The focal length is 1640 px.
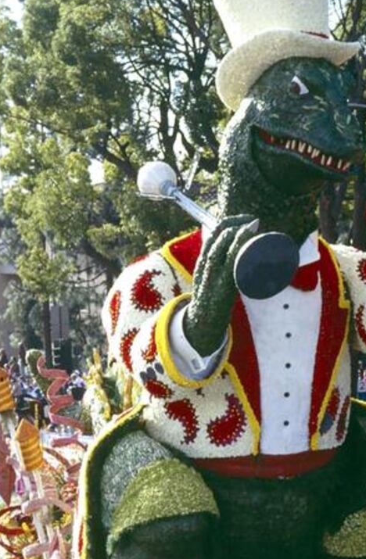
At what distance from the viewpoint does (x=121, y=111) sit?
110ft

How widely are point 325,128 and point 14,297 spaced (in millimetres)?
43813

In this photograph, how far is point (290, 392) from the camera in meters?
14.9

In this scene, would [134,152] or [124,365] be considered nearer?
[124,365]

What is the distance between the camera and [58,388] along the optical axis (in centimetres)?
1787

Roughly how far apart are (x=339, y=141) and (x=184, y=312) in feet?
6.56

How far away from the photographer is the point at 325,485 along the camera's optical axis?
49.7ft

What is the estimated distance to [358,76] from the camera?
31207 millimetres

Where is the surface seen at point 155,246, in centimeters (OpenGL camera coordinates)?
(-57, 68, -3376)

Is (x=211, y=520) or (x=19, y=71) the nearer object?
(x=211, y=520)

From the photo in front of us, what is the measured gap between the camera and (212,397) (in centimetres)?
1485

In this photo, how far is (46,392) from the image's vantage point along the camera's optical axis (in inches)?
718

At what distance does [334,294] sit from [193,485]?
226cm

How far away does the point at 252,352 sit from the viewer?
48.6 ft

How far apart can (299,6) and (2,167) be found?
2533 cm

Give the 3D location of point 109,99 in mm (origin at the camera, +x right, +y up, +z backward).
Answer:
(-1496, 3644, -33384)

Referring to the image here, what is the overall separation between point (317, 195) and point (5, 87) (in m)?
22.5

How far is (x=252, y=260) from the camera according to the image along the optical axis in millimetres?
12852

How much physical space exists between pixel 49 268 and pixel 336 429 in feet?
86.0

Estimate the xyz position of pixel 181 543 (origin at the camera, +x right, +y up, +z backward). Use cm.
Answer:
(-2, -233, -1435)
